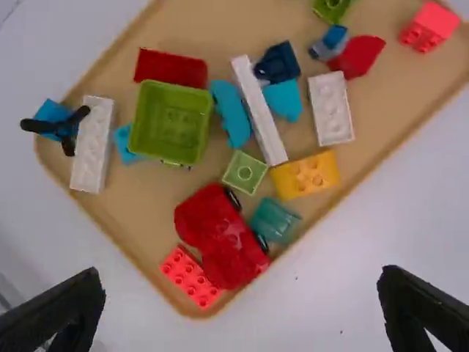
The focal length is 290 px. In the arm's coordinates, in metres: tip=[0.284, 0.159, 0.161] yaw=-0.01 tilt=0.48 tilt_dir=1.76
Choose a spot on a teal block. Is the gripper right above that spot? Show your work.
Teal block: at (275, 221)
Spot straight below the gripper: (261, 218)
Error right in the image: about 0.013 m
Error up in the image: about -0.003 m
Image right, in the arm's axes = (cos(yaw), sin(yaw)) = (cos(-0.01), sin(-0.01)) = (1.000, -0.010)
Image up, in the arm's axes = (-sin(yaw), cos(yaw)) = (0.010, 1.000)
Move = error right * image right + error up * image up = 0.013 * (1.000, -0.010) + (-0.003) * (0.010, 1.000) = (0.013, -0.003) m
Goal = tip + move = (0.284, 0.159) + (0.013, -0.003) = (0.297, 0.156) m
Distance to move = sqrt(0.013^2 + (-0.003)^2) = 0.013 m
Lined up (within 0.02 m)? 0.013 < 0.02, so yes
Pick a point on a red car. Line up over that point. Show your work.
Red car: at (220, 235)
Spot straight below the gripper: (261, 218)
Error right in the image: about -0.036 m
Error up in the image: about -0.014 m
Image right, in the arm's axes = (cos(yaw), sin(yaw)) = (cos(-0.01), sin(-0.01)) = (1.000, -0.010)
Image up, in the arm's axes = (-sin(yaw), cos(yaw)) = (0.010, 1.000)
Move = error right * image right + error up * image up = -0.036 * (1.000, -0.010) + (-0.014) * (0.010, 1.000) = (-0.036, -0.014) m
Goal = tip + move = (0.284, 0.159) + (-0.036, -0.014) = (0.248, 0.145) m
Distance to move = sqrt((-0.036)^2 + (-0.014)^2) = 0.039 m
Lined up before moving (within 0.02 m)? 0.039 >= 0.02, so no
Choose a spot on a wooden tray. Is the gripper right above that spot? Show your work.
Wooden tray: at (140, 213)
Spot straight below the gripper: (261, 218)
Error right in the image: about -0.125 m
Error up in the image: about 0.003 m
Image right, in the arm's axes = (cos(yaw), sin(yaw)) = (cos(-0.01), sin(-0.01)) = (1.000, -0.010)
Image up, in the arm's axes = (-sin(yaw), cos(yaw)) = (0.010, 1.000)
Move = error right * image right + error up * image up = -0.125 * (1.000, -0.010) + 0.003 * (0.010, 1.000) = (-0.125, 0.004) m
Goal = tip + move = (0.284, 0.159) + (-0.125, 0.004) = (0.159, 0.163) m
Distance to move = sqrt((-0.125)^2 + 0.004^2) = 0.125 m
Lined up (within 0.02 m)? 0.125 >= 0.02, so no
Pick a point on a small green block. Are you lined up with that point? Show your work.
Small green block: at (245, 172)
Spot straight below the gripper: (261, 218)
Error right in the image: about -0.013 m
Error up in the image: about 0.043 m
Image right, in the arm's axes = (cos(yaw), sin(yaw)) = (cos(-0.01), sin(-0.01)) = (1.000, -0.010)
Image up, in the arm's axes = (-sin(yaw), cos(yaw)) = (0.010, 1.000)
Move = error right * image right + error up * image up = -0.013 * (1.000, -0.010) + 0.043 * (0.010, 1.000) = (-0.013, 0.043) m
Goal = tip + move = (0.284, 0.159) + (-0.013, 0.043) = (0.271, 0.202) m
Distance to move = sqrt((-0.013)^2 + 0.043^2) = 0.045 m
Lined up (within 0.02 m)? 0.045 >= 0.02, so no
